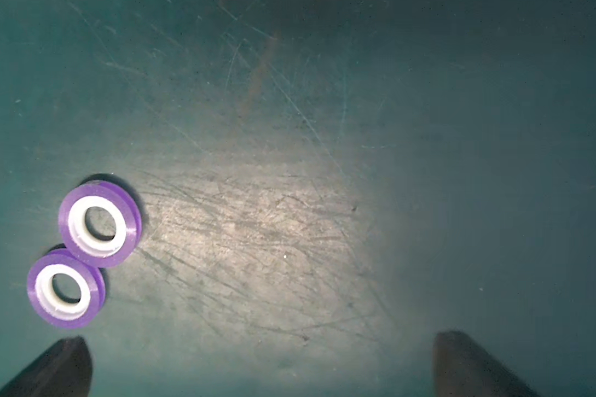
Question: Check whether the purple roll at x=99, y=252 measures more than 0.03 m from side to side.
Answer: Yes

Question: Give me the range from the camera to the purple roll at x=99, y=252.
Answer: About 0.245 m

